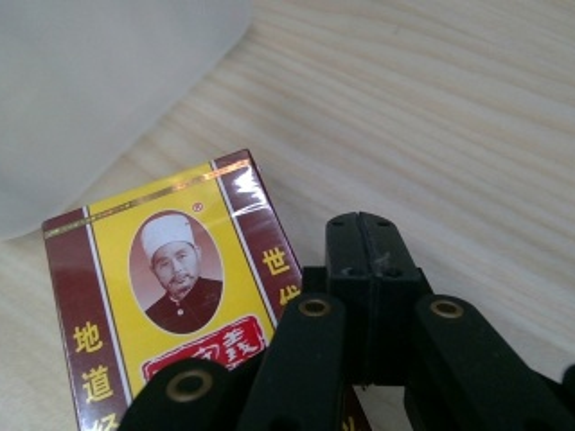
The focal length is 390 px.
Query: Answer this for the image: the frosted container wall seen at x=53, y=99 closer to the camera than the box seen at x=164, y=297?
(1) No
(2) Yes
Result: (1)
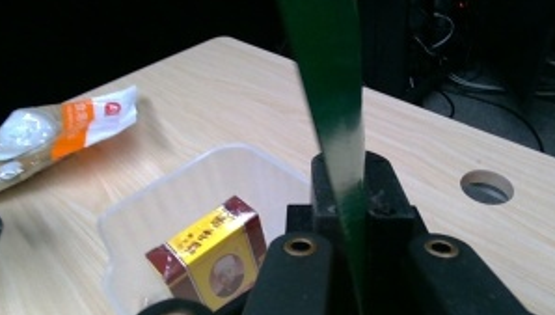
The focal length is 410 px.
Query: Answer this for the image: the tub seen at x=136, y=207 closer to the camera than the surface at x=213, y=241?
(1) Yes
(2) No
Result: (2)
